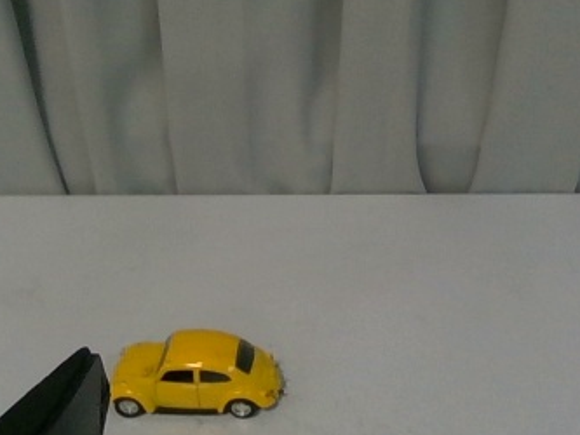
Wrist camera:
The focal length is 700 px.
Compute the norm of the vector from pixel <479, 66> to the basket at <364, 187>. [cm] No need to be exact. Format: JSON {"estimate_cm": null}
Determine whether pixel <129, 167> is located at a distance greater than 80 centimeters from the camera. Format: JSON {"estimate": false}
Which is closer: pixel <269, 395>, the white table at <492, 277>? Format: JSON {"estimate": "pixel <269, 395>"}
